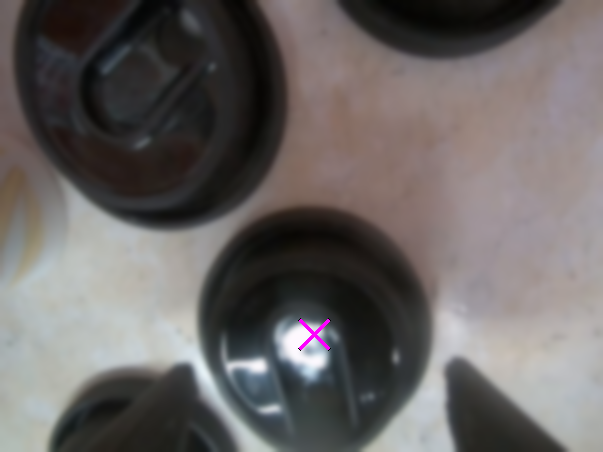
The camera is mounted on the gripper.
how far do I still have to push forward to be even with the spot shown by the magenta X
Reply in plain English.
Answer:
In the gripper's forward direction, the gap from the tips to the spot shown by the magenta X measures 0.011 meters.
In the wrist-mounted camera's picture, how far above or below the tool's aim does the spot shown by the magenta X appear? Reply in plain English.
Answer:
In the gripper frame, the vertical correction needed to align with the spot shown by the magenta X is 0.011 meters up.
